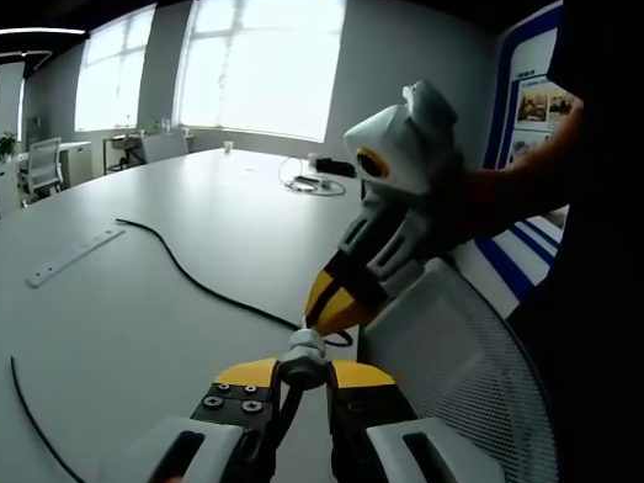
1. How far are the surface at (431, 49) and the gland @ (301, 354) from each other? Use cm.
Estimated: 264.0 cm.
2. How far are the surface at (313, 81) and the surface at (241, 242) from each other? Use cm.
Estimated: 220.8 cm.
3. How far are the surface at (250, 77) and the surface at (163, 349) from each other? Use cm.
Estimated: 272.1 cm.
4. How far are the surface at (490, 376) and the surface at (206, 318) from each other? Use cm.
Estimated: 36.6 cm.
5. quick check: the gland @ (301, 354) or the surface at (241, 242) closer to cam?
It's the gland @ (301, 354).
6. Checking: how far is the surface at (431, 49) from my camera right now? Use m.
The surface at (431, 49) sits about 1.751 m away.
